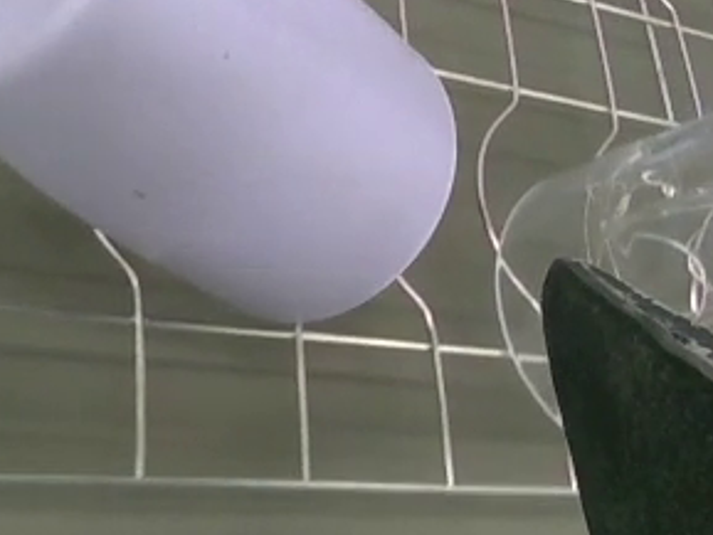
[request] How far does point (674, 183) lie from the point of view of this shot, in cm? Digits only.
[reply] 22.5
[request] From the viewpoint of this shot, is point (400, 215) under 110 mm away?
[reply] No.
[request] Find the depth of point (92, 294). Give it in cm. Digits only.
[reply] 26.0
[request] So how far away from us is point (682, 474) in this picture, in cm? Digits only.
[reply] 10.7
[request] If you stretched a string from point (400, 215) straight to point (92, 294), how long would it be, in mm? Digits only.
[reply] 100
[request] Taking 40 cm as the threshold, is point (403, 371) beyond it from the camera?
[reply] No.
